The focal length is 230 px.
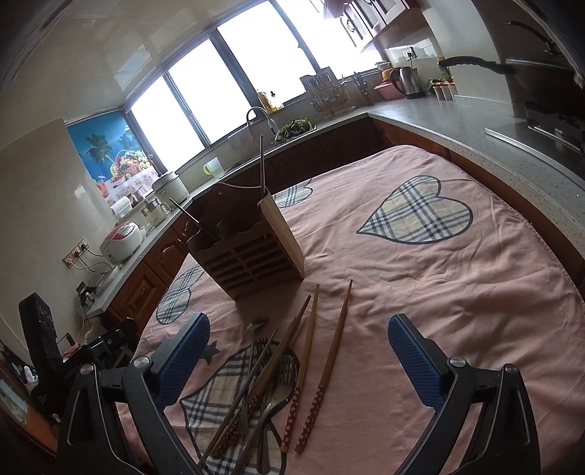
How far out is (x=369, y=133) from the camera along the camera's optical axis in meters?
1.225

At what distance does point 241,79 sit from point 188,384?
2.318 m

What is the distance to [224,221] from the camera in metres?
0.328

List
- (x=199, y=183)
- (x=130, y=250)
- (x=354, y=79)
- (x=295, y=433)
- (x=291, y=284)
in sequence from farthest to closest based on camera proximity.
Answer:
(x=199, y=183) > (x=354, y=79) > (x=130, y=250) > (x=291, y=284) > (x=295, y=433)

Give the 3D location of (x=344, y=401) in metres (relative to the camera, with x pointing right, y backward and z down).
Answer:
(0.046, -0.182, 0.147)

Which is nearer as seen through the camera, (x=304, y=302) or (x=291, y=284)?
(x=304, y=302)

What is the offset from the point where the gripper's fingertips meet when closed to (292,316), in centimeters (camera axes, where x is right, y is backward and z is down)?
(-0.8, -17.4, 5.5)

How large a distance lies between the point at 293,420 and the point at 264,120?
2.014m

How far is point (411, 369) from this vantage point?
8.2 cm

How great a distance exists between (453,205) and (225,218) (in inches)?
14.37

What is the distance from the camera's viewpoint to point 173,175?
5.471 ft

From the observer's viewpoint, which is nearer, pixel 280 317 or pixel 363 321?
pixel 363 321

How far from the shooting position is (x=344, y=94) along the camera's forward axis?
1394mm

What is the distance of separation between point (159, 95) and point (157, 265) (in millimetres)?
1993

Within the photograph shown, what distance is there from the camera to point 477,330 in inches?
6.10

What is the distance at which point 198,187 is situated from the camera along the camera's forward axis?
2102 mm

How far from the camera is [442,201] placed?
31.7cm

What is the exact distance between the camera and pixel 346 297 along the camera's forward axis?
0.914 ft

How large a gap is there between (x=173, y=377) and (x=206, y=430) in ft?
0.760

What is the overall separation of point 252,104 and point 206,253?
2.040 metres

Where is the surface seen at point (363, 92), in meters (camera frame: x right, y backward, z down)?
(0.501, -1.354, -1.201)

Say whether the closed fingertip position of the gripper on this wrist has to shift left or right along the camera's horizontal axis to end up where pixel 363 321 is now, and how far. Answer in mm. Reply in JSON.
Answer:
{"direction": "right", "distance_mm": 75}

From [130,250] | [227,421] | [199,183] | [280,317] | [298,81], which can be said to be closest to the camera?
[227,421]

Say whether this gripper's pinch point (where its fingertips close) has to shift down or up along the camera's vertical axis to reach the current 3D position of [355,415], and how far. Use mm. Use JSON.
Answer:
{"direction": "down", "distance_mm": 118}

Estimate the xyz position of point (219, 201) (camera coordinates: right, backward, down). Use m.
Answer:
(-0.130, -0.352, -0.082)

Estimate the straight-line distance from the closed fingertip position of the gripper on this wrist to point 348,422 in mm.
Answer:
137

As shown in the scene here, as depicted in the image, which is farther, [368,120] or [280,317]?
[368,120]
